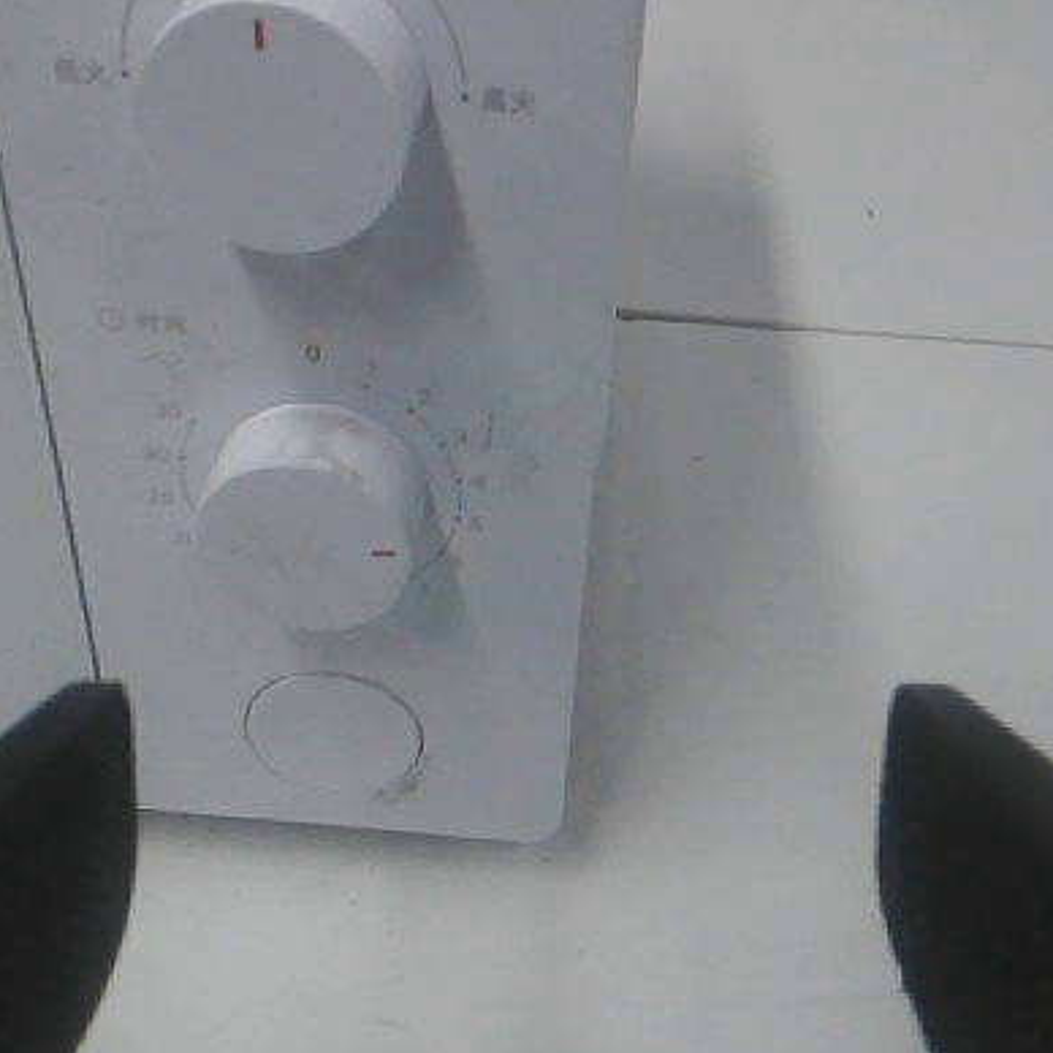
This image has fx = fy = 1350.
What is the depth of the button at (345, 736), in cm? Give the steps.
Physical size ≈ 3.5 cm
Edges: (248, 736), (422, 736)
Size in the image = 422 − 248 = 174 px
Distance = focal length × physical size / size in the image = 1350 × 3.5 / 174 = 27.2 cm
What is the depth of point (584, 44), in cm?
18.6
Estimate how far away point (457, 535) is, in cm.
23.8
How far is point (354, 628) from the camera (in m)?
0.252
